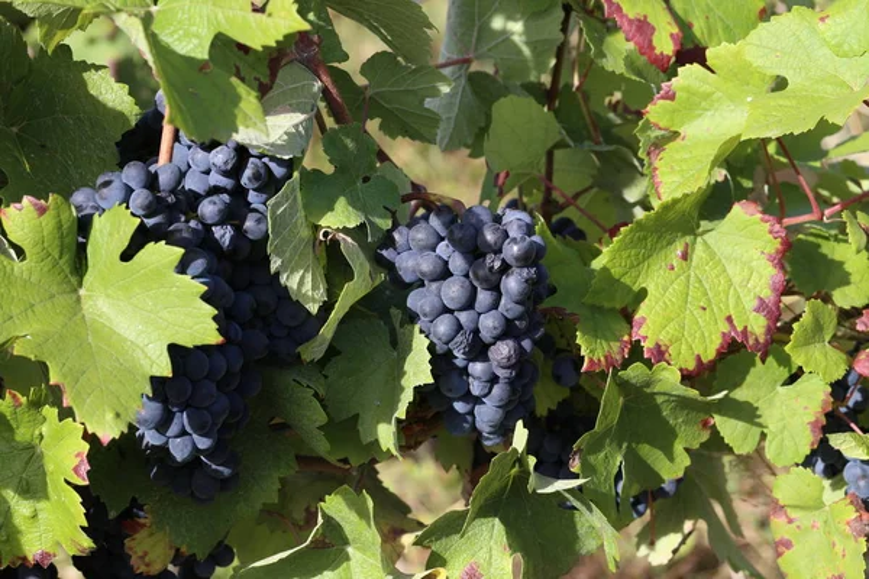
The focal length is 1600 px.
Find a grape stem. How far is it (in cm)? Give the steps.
Position in the image: (332, 91)
Endpoints: (296, 39), (417, 191)
Apparent span = √((417 - 296)² + (191 - 39)²) = 194 px
Actual span ≈ 8.9 cm
Depth = focal length × actual span / apparent span = 1600 × 8.9 / 194 = 73.4 cm
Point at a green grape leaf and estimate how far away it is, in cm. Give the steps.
Position in the image: (228, 505)
Endpoints: (112, 511), (320, 419)
Apparent span = √((320 - 112)² + (511 - 419)²) = 227 px
Actual span ≈ 10.5 cm
Depth = focal length × actual span / apparent span = 1600 × 10.5 / 227 = 74.0 cm
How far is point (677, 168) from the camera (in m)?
0.76
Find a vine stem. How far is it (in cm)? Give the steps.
Position in the image: (774, 181)
Endpoints: (762, 139), (784, 219)
Apparent span = √((784 - 762)² + (219 - 139)²) = 83 px
Actual span ≈ 4.2 cm
Depth = focal length × actual span / apparent span = 1600 × 4.2 / 83 = 81.0 cm
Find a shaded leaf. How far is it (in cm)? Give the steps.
Position in the image: (642, 434)
Endpoints: (594, 503), (679, 377)
Apparent span = √((679 - 594)² + (503 - 377)²) = 152 px
Actual span ≈ 7.3 cm
Depth = focal length × actual span / apparent span = 1600 × 7.3 / 152 = 76.8 cm
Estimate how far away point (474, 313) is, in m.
0.70
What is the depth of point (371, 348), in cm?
72.6
